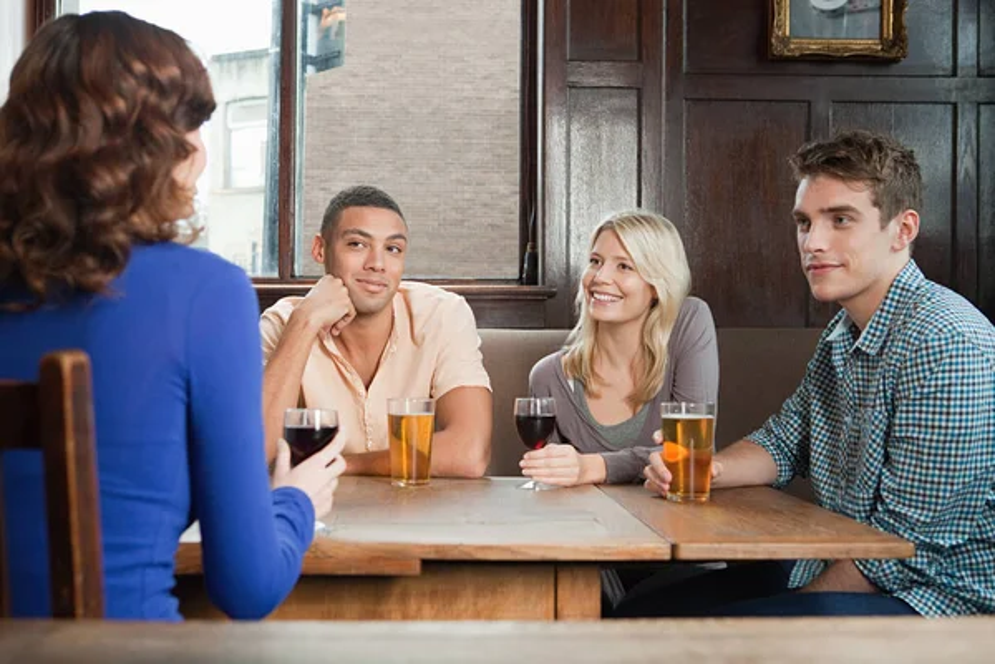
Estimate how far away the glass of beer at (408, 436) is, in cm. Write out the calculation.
Endpoints: (411, 397), (411, 485)
True size ≈ 16.1 cm
Size in the image = 485 - 397 = 88 px
Focal length ≈ 1120 px
Depth = focal length * true size / size in the image = 1120 * 16.1 / 88 = 204.9 cm
